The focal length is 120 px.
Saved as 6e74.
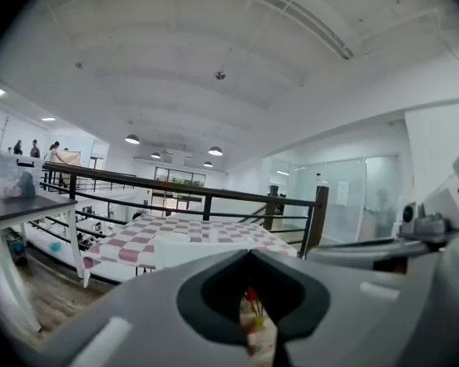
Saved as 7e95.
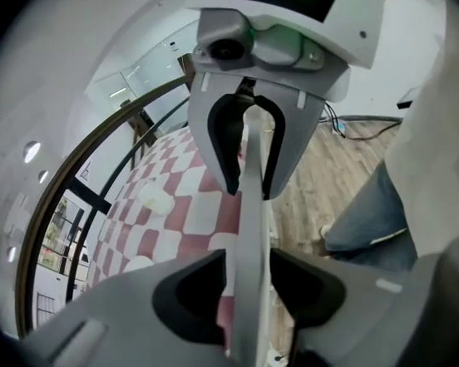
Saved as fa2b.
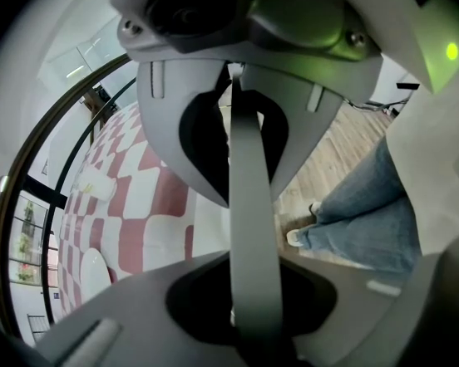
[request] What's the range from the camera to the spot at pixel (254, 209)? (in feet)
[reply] 0.2 feet
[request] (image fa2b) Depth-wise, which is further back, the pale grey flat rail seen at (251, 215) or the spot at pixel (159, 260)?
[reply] the spot at pixel (159, 260)
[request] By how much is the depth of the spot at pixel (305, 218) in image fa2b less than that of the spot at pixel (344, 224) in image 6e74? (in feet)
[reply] 5.5 feet
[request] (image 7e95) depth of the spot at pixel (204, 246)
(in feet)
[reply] 0.6 feet
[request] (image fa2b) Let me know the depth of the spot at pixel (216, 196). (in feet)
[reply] 0.4 feet
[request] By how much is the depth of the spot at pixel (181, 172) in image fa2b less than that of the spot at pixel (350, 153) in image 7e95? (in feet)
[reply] 2.7 feet
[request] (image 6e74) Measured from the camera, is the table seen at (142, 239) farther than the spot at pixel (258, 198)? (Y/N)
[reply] N
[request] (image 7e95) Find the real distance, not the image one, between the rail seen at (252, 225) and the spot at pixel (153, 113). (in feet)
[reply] 14.6 feet
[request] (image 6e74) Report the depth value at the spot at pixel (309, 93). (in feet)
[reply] 6.3 feet
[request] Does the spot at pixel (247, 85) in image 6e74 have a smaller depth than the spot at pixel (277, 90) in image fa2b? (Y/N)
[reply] N
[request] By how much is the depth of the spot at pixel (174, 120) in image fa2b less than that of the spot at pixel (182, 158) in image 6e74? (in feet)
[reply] 19.1 feet
